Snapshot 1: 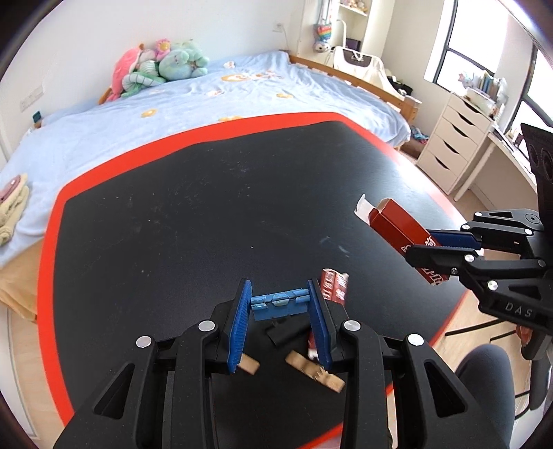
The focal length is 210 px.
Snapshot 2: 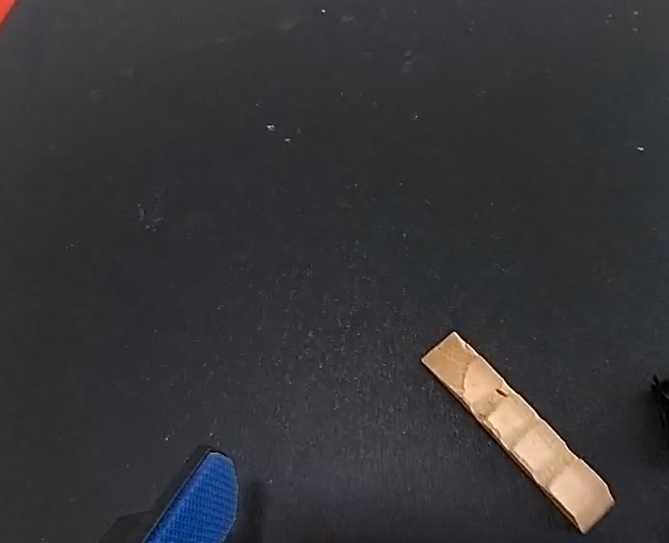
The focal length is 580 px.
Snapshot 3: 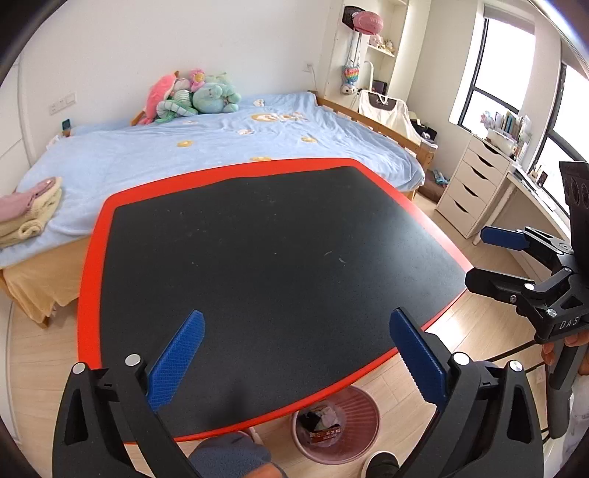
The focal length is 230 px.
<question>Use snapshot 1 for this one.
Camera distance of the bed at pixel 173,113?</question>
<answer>The bed at pixel 173,113 appears at a camera distance of 565 millimeters.</answer>
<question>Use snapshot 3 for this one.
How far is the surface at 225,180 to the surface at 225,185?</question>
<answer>The 3D distance between the surface at 225,180 and the surface at 225,185 comes to 22 millimeters.</answer>
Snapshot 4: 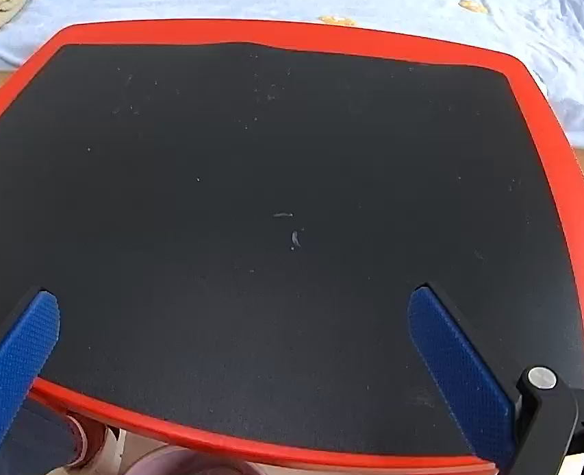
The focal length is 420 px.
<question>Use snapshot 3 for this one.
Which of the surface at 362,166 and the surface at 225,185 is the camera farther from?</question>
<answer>In terms of distance to the camera, between the surface at 362,166 and the surface at 225,185 the larger belongs to the surface at 362,166.</answer>
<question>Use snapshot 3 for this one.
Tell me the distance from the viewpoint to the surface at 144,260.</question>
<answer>The surface at 144,260 lies at roughly 299 millimeters from the camera.</answer>
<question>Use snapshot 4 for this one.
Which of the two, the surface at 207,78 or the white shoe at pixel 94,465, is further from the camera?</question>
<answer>Given the surface at 207,78 and the white shoe at pixel 94,465, the farther one from the lens is the white shoe at pixel 94,465.</answer>
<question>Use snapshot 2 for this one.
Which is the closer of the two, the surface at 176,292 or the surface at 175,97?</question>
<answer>Between the surface at 176,292 and the surface at 175,97, the lens is nearest to the surface at 176,292.</answer>
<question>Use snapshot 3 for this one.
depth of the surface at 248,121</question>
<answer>The surface at 248,121 has a depth from the camera of 1024 millimeters.</answer>
